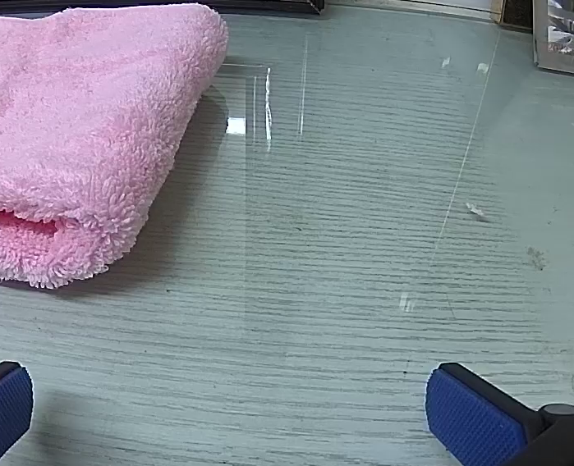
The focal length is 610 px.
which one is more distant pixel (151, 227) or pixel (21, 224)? pixel (151, 227)
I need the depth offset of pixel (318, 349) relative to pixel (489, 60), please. roughly -0.176 metres
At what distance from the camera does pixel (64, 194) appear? roughly 0.165 metres
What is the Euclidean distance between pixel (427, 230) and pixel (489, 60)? roughly 0.183 metres
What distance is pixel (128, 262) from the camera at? roughly 0.199 metres
